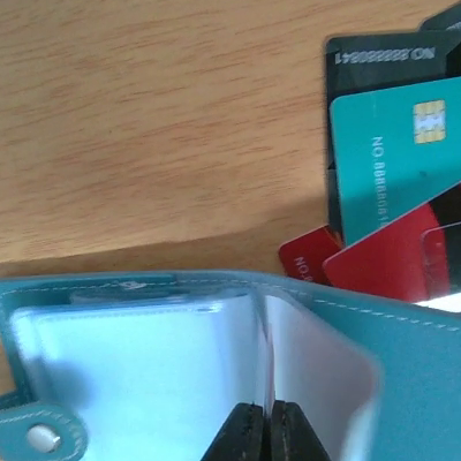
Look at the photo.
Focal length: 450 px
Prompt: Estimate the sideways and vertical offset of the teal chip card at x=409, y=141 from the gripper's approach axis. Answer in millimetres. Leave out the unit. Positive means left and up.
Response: [-40, 49]

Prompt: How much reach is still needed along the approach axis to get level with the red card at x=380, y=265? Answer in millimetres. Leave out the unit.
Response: 55

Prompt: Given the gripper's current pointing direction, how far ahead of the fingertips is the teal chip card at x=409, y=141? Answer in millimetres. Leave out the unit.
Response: 60

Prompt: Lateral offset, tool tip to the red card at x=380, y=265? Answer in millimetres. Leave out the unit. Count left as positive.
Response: -35

